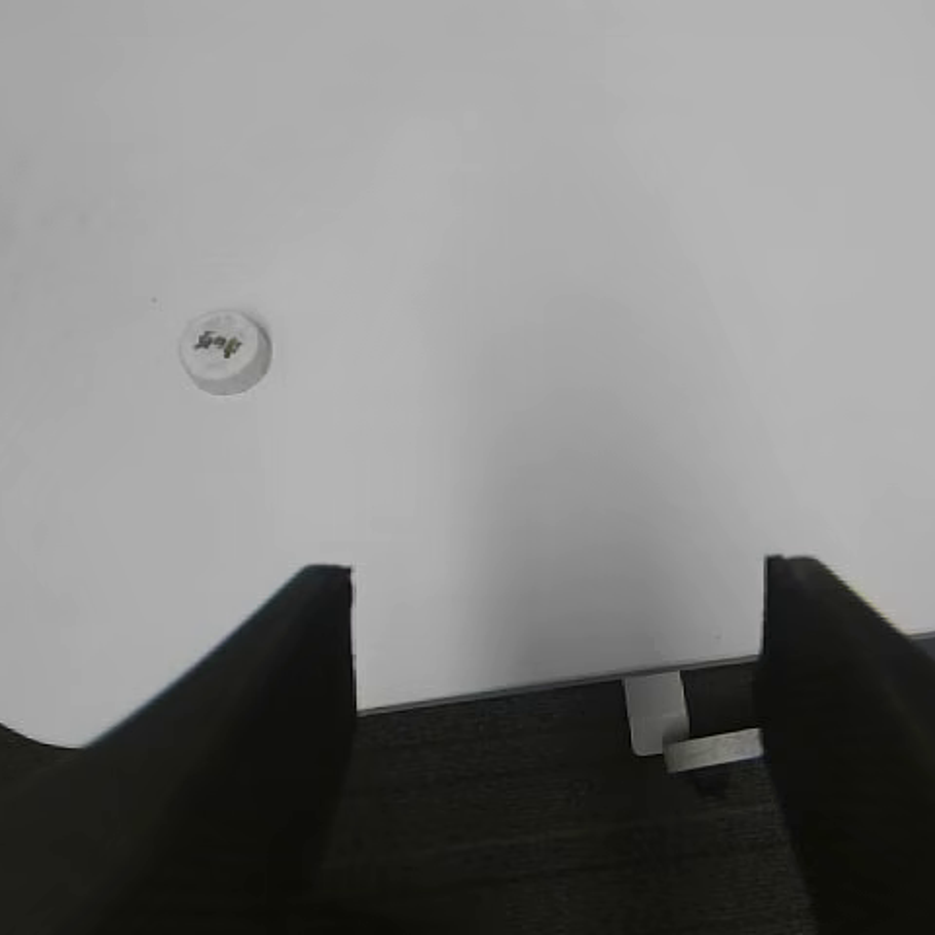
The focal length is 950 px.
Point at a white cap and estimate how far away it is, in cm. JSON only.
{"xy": [224, 345], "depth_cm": 35.2}
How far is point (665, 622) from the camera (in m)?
0.33
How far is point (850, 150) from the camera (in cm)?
40.3
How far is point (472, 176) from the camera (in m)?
0.39
